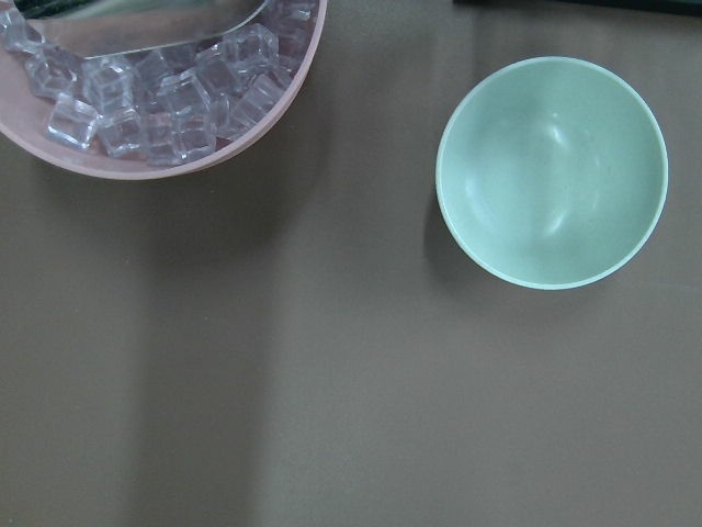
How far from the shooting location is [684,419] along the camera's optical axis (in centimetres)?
35.5

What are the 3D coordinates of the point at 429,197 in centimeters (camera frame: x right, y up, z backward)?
(5.3, 4.5, -35.2)

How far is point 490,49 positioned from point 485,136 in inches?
2.54

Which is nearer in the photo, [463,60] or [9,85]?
[9,85]

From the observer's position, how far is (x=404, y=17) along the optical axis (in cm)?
34.8

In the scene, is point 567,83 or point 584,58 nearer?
point 567,83

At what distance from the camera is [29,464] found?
355 millimetres

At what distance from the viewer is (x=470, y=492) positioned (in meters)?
0.36

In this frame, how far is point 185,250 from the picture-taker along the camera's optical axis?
35.2 centimetres

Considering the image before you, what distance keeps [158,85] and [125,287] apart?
142 mm

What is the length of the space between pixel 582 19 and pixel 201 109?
26.4 cm

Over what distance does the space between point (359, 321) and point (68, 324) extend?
202 millimetres

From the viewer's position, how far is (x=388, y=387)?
0.35 m

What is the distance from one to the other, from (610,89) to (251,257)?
250mm

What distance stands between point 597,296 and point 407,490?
18.9cm

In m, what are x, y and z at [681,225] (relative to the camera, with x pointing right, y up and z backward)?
(0.229, 0.025, -0.352)

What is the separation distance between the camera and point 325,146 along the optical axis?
350mm

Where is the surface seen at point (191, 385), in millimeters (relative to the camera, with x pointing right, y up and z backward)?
(-112, -87, -354)

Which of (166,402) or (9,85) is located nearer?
(9,85)

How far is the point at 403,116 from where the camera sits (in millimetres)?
350

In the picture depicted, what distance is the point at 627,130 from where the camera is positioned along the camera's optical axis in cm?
31.1
